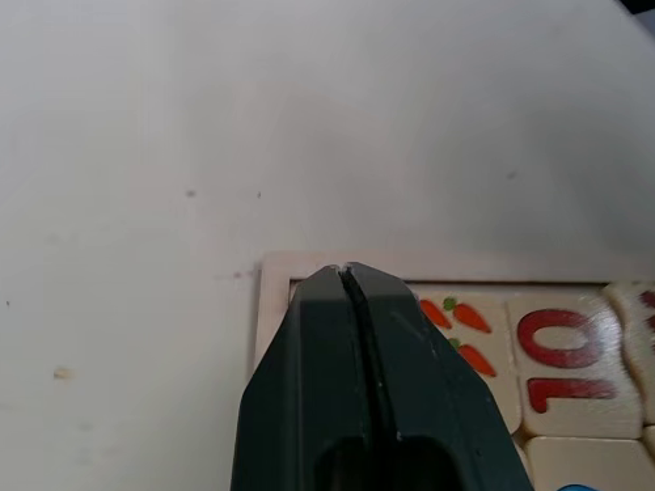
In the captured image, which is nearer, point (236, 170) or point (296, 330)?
point (296, 330)

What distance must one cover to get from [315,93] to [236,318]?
0.281 feet

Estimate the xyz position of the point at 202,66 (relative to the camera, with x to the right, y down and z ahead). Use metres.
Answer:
(-0.046, -0.066, 0.184)

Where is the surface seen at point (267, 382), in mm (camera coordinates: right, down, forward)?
(-8, 18, 67)

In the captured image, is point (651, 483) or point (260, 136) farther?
point (260, 136)

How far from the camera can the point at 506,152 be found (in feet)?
0.550

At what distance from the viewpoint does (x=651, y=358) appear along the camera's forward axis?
0.134m

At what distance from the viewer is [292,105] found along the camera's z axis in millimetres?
176

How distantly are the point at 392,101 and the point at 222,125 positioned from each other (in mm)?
59

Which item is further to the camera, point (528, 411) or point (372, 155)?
point (372, 155)

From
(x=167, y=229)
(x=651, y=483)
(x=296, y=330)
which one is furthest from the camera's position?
(x=167, y=229)

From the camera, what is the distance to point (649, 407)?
128 mm

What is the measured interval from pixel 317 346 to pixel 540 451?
81 millimetres

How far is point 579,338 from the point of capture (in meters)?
0.136

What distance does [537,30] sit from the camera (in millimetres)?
197

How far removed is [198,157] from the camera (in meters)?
0.165

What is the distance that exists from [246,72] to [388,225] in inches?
3.12

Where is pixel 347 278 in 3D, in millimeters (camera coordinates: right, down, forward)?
(3, 6, 91)

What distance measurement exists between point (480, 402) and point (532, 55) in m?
0.162

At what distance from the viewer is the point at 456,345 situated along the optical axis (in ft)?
0.439

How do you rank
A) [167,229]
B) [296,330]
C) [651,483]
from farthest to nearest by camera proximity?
1. [167,229]
2. [651,483]
3. [296,330]

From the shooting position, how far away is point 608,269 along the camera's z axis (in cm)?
14.8
